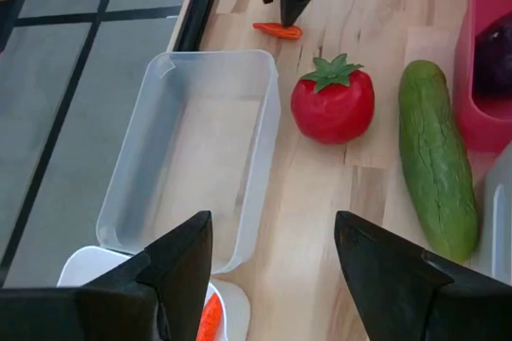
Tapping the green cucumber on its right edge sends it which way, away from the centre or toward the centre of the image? toward the centre
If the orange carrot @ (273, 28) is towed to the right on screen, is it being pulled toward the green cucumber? yes
